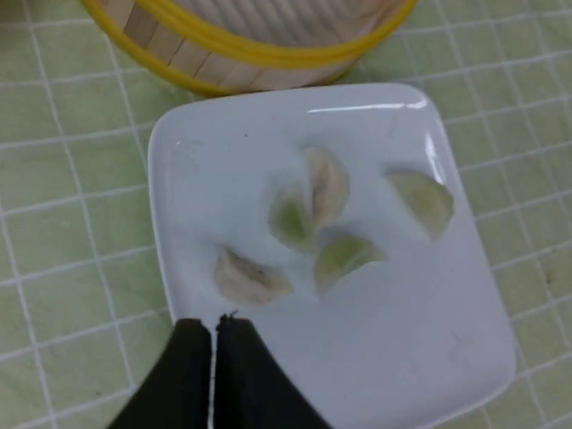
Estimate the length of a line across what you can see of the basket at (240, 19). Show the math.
Actual span ≈ 20.2 cm
Edge pixels: (97, 21), (402, 21)
Span in the image = 402 − 97 = 305 px
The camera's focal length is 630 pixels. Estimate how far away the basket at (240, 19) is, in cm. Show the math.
Depth = focal length × actual span / span in the image = 630 × 20.2 / 305 = 41.7 cm
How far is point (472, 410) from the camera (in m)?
0.444
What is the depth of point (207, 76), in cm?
41.4
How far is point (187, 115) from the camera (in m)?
0.404
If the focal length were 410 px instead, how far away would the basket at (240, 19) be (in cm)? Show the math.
Depth = focal length × actual span / span in the image = 410 × 20.2 / 305 = 27.2 cm
